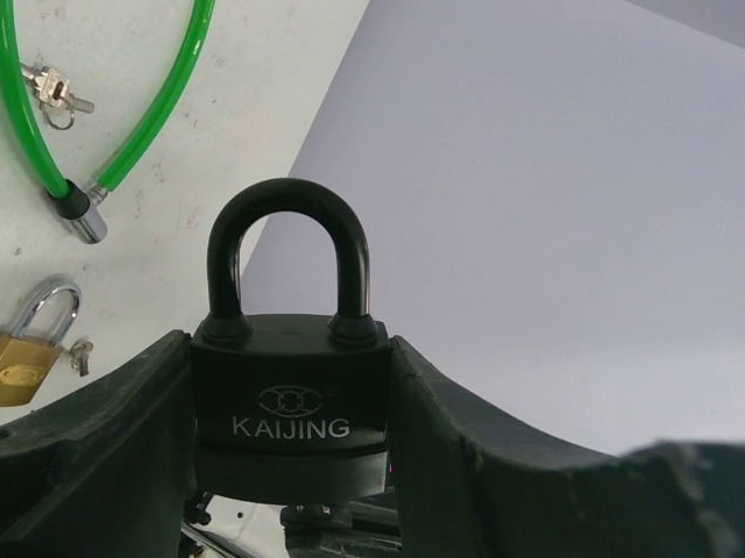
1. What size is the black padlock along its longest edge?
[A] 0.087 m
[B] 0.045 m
A
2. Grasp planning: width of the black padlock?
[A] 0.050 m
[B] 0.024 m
A
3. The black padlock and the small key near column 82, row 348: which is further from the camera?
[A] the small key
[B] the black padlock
A
